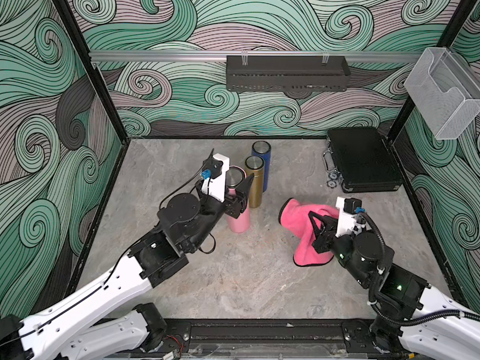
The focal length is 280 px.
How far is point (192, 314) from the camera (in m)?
0.79
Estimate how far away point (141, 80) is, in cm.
106.3
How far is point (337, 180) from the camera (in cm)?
108.2
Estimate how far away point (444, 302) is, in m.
0.51
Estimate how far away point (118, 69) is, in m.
1.02
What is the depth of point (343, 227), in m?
0.64
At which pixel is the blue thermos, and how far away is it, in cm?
(262, 148), 90.2 cm
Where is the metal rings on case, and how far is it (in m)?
(335, 179), 1.092 m
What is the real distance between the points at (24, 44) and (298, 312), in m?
1.02
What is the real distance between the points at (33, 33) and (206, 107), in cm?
59.7
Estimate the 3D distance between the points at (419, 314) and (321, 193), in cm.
58.0
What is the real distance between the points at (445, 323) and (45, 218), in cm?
97.7
